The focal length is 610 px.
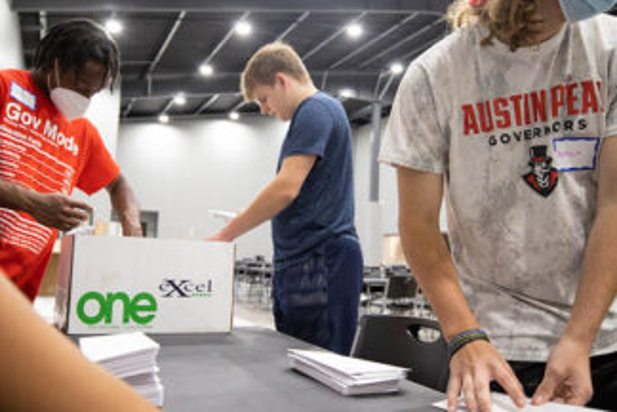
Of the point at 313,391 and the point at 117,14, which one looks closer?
the point at 313,391

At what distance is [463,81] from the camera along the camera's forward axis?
1276 millimetres

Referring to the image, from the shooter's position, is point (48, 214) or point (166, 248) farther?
point (166, 248)

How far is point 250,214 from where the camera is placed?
2033 mm

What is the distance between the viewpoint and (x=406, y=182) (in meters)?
1.30

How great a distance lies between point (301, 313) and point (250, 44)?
378 inches

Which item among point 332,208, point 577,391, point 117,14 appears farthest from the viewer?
point 117,14

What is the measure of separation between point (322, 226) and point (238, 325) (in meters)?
0.47

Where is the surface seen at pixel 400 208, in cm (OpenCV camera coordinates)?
(20, 0, 134)

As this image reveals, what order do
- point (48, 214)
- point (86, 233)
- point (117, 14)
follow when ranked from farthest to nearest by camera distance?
point (117, 14), point (86, 233), point (48, 214)

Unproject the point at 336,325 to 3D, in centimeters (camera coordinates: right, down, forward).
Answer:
(9, 40, 207)

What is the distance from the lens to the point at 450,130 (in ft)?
4.24

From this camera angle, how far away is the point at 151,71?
41.5 feet

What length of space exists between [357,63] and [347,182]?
1113cm

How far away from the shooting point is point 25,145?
1559 mm

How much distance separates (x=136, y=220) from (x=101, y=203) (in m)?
10.8

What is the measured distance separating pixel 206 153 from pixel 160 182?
1.42 meters

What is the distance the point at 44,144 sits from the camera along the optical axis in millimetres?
1624

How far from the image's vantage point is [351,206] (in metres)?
2.16

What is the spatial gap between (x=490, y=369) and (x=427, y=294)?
0.21 metres

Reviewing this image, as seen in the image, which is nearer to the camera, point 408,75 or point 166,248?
point 408,75

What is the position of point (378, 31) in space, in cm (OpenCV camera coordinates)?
(124, -316, 1106)

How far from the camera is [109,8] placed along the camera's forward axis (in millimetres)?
8080
